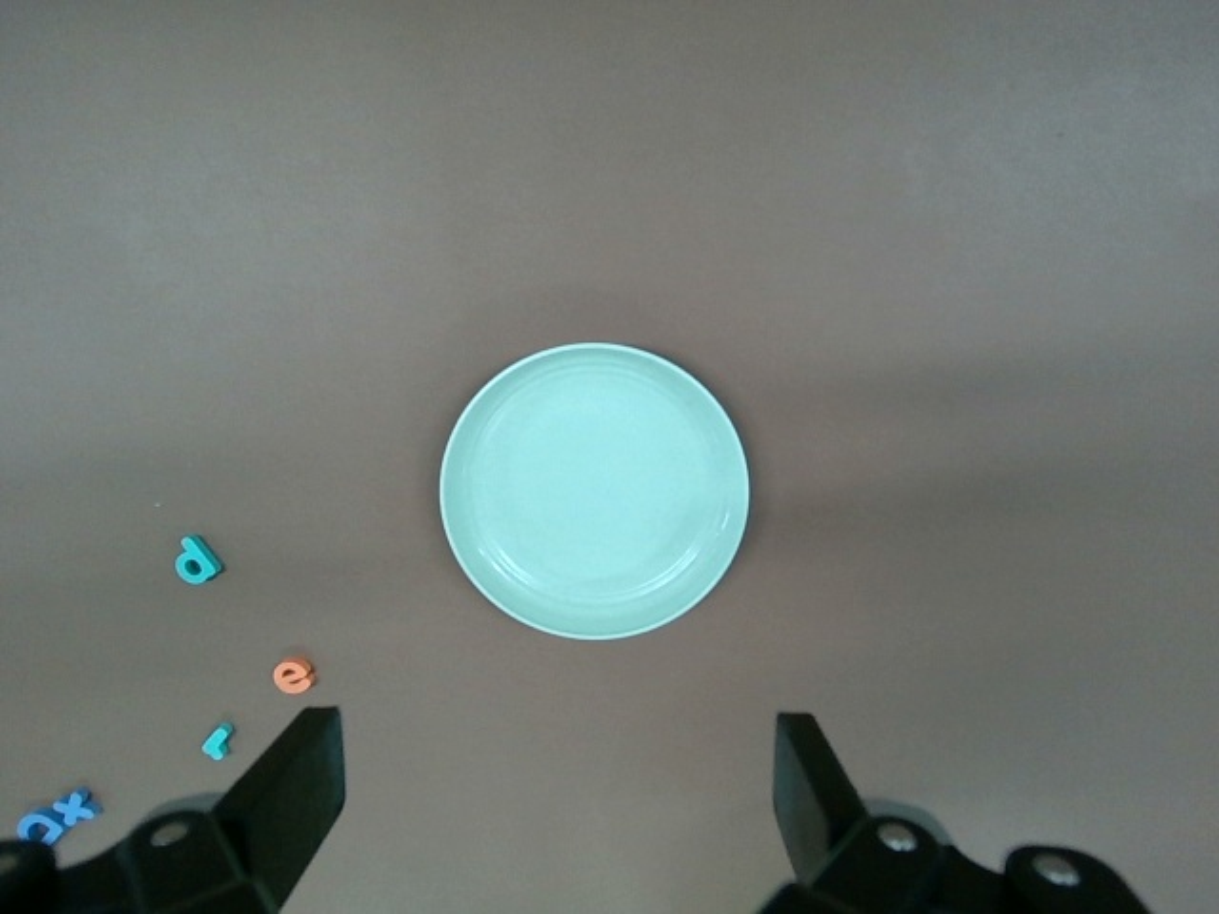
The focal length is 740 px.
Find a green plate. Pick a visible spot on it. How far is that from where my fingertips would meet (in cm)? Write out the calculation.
Where the fingertips would meet: pixel (565, 728), depth ≈ 16.4 cm
Green plate: pixel (595, 475), depth ≈ 49.1 cm
Forward = object depth - fingertip depth = 49.1 - 16.4 = 32.7 cm
Right of the fingertips ≈ -0.2 cm
Down from the fingertips ≈ -5.0 cm
Total distance = √(forward² + right² + down²) = √(32.7² + (-0.2)² + (-5.0)²) = 33.1 cm
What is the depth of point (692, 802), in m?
0.56
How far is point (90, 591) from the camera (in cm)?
51.7
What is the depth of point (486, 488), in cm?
48.9
